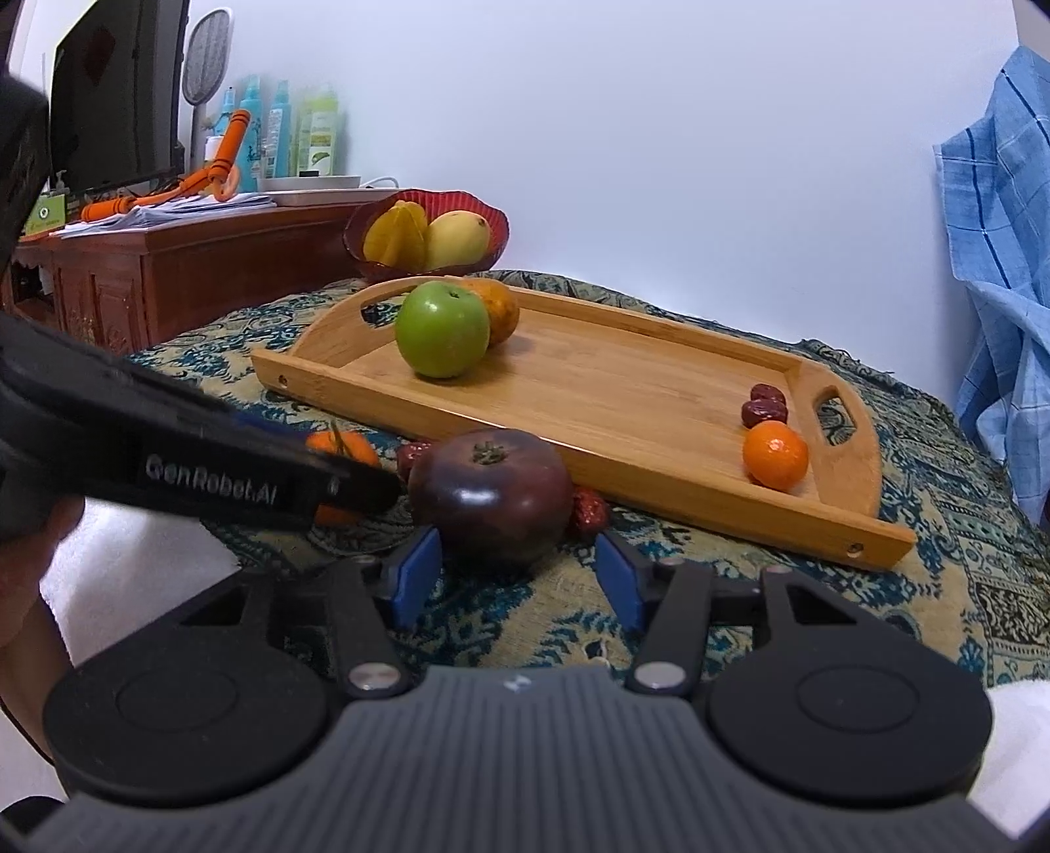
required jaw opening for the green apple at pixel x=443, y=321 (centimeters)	6
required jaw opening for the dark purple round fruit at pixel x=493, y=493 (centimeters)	6
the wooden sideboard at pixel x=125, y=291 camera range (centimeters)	43
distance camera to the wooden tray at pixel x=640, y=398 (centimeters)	31
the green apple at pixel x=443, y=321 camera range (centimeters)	28
